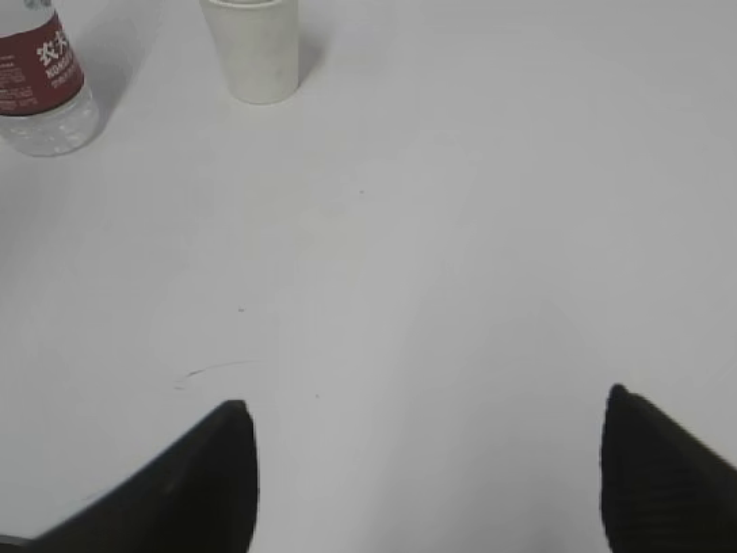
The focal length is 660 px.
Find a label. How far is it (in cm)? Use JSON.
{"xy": [41, 71], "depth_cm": 40.9}
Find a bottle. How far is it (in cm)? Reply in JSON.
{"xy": [49, 114], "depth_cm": 43.5}
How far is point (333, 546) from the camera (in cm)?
32.0
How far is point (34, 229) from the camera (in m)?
0.422
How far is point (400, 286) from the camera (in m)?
0.413
